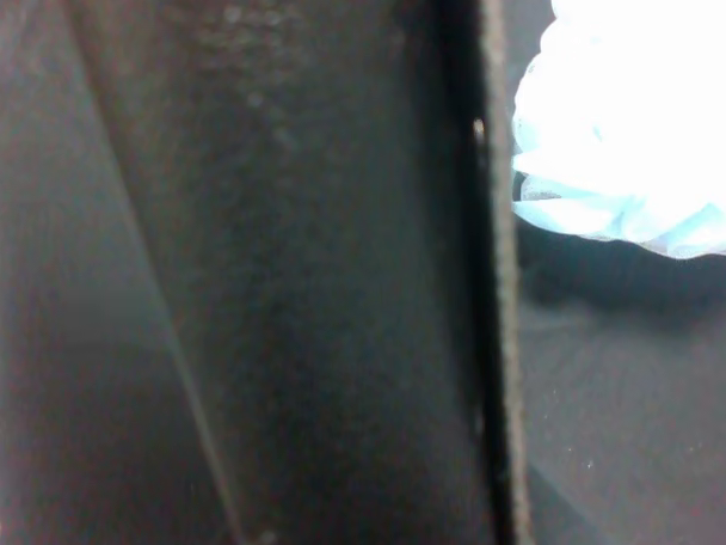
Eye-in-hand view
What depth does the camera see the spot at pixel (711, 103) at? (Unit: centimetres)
27.3
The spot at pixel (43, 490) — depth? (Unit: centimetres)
35.5
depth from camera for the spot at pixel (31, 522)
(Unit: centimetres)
35.4
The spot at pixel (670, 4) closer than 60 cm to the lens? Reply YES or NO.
YES
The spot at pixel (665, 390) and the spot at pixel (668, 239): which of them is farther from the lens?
spot at pixel (665, 390)
